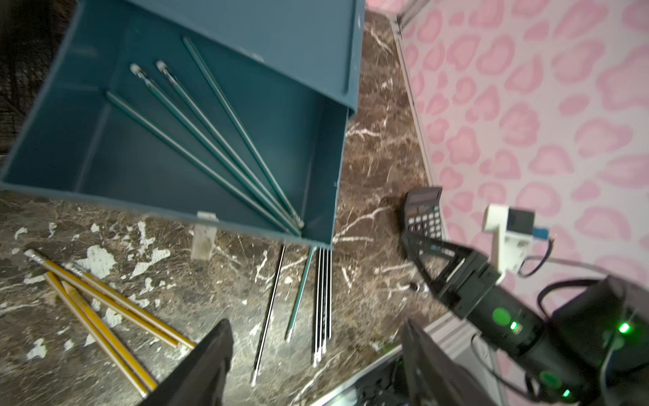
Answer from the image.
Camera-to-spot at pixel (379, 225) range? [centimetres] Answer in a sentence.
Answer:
The distance from the camera to the spot at pixel (379, 225) is 47.7 cm.
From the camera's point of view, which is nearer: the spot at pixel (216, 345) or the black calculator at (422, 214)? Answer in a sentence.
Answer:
Of the spot at pixel (216, 345) and the black calculator at (422, 214), the camera is closer to the spot at pixel (216, 345).
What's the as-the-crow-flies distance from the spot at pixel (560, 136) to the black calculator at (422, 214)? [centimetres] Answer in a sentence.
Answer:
The 3D distance between the spot at pixel (560, 136) and the black calculator at (422, 214) comes to 28.3 cm.
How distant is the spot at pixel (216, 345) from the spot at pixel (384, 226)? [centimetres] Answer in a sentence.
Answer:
The distance from the spot at pixel (384, 226) to the spot at pixel (216, 345) is 44.1 cm.
